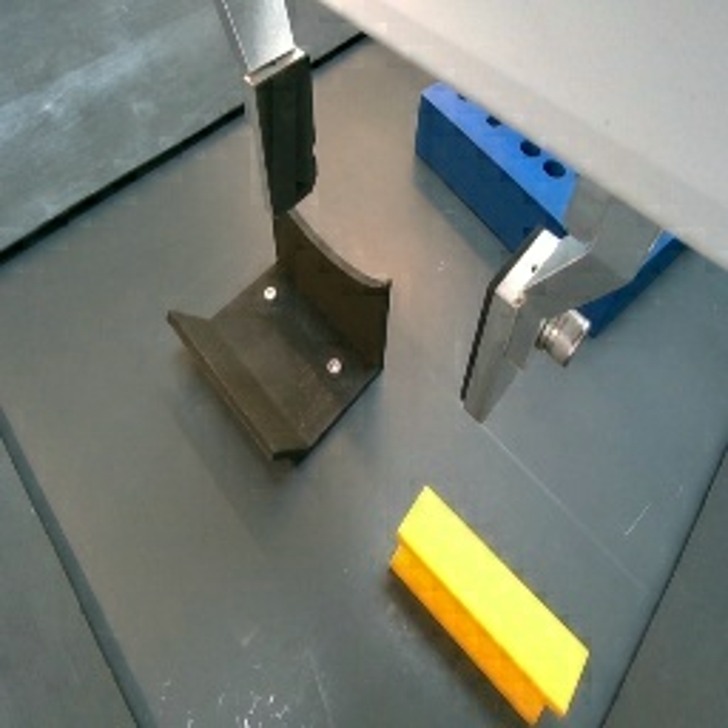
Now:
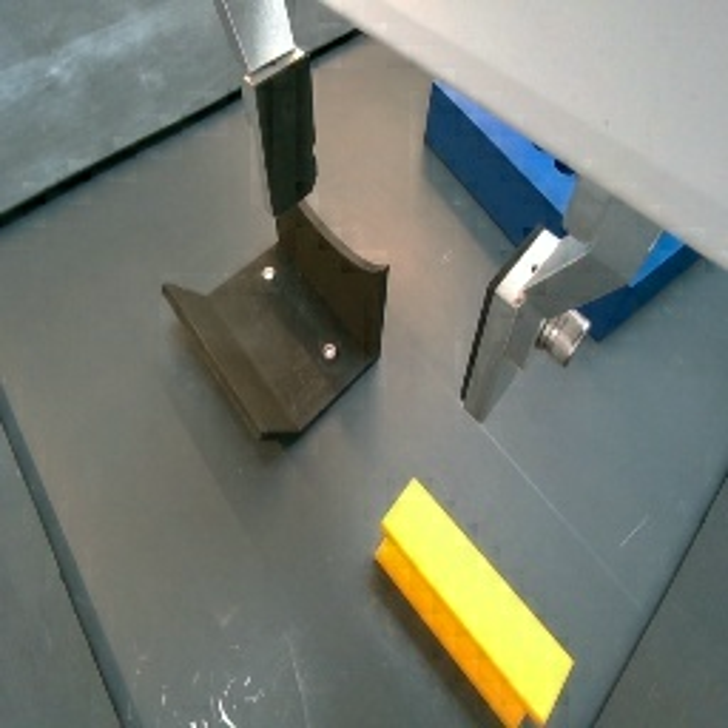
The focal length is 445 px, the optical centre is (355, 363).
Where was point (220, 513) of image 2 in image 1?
[235, 534]
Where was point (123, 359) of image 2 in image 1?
[130, 389]
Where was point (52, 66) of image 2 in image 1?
[45, 103]
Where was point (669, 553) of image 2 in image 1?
[673, 538]
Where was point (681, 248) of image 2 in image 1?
[669, 242]
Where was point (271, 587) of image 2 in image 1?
[290, 603]
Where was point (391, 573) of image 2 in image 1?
[407, 580]
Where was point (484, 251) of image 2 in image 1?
[479, 257]
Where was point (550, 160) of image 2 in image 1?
[539, 162]
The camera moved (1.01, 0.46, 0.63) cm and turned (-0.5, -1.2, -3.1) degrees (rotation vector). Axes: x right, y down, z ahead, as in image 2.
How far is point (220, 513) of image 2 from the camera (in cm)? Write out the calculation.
In image 1: (235, 534)
Lens distortion: small, but non-square pixels can throw off triangulation
Depth by eye: about 28.1 cm
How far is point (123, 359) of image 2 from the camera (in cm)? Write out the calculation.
In image 1: (130, 389)
Lens distortion: small
Corrected for the turn = (130, 389) rotated by (0.5, 1.2, 3.1) degrees = (141, 373)
Shift in x = 141 - 123 = 18 px
Pixels from centre = 141 - 355 = -214 px
Depth = (focal length * move right - pixels from centre * move ahead) / shift = (445 * 1.01 - (-214) * 0.63) / 18 = (449.45 - (-134.82)) / 18 = 584.27 / 18 = 32.5 cm
